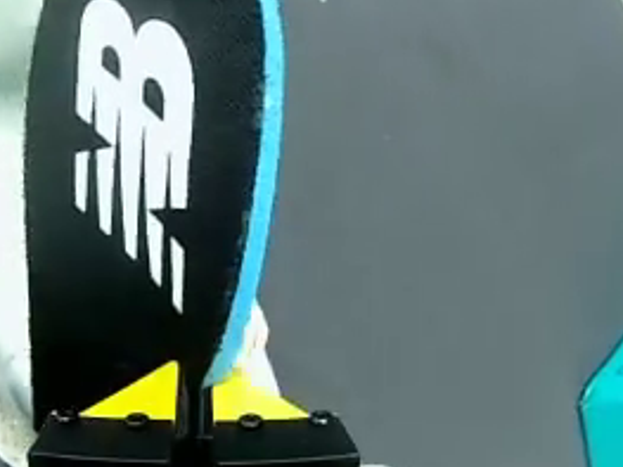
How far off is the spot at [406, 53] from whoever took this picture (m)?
0.270

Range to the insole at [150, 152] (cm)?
9.9

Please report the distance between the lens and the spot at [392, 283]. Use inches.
9.7

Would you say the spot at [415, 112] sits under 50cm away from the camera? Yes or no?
Yes.

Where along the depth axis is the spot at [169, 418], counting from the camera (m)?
0.088

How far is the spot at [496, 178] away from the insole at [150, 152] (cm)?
23.3

